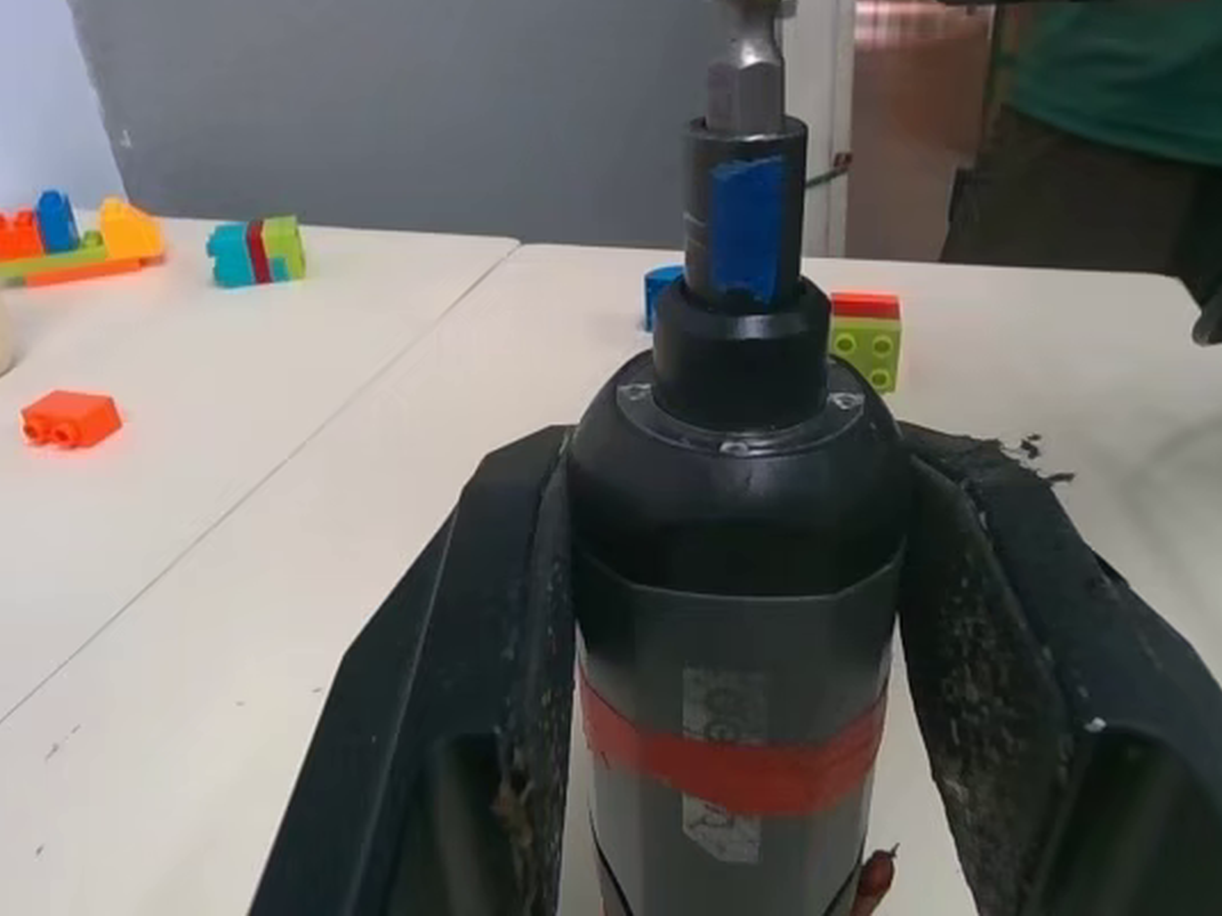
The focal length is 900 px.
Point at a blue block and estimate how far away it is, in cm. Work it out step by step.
Position in the image: (55, 213)
Opposite edges: (48, 190), (63, 252)
Size in pixels = √((63 - 48)² + (252 - 190)²) = 64 px
Actual size ≈ 3.9 cm
Depth = focal length · actual size / size in pixels = 900 · 3.9 / 64 = 54.8 cm
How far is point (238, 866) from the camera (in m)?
0.209
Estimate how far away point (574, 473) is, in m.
0.083
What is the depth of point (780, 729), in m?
0.084
